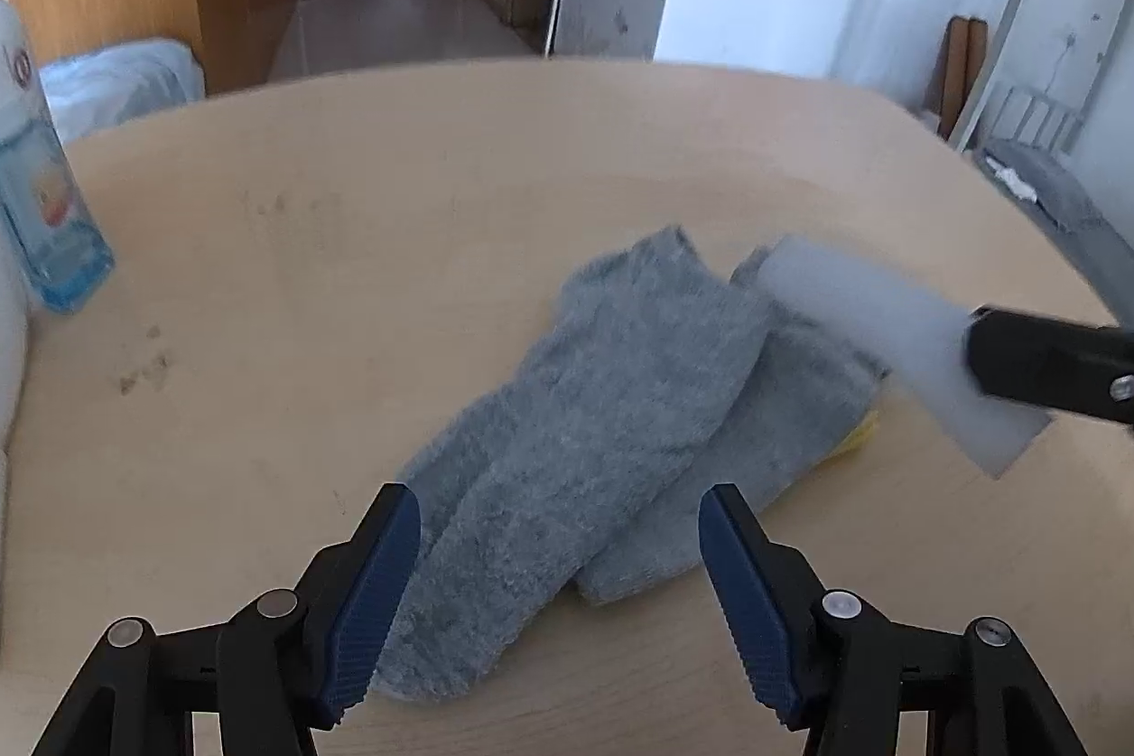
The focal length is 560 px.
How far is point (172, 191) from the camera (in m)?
0.24
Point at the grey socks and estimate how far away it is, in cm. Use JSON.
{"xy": [607, 434], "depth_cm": 15.3}
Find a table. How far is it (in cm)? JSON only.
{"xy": [392, 226], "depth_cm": 23.8}
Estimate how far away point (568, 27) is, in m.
1.94
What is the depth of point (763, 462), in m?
0.16
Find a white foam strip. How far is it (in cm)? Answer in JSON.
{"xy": [878, 343], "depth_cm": 12.0}
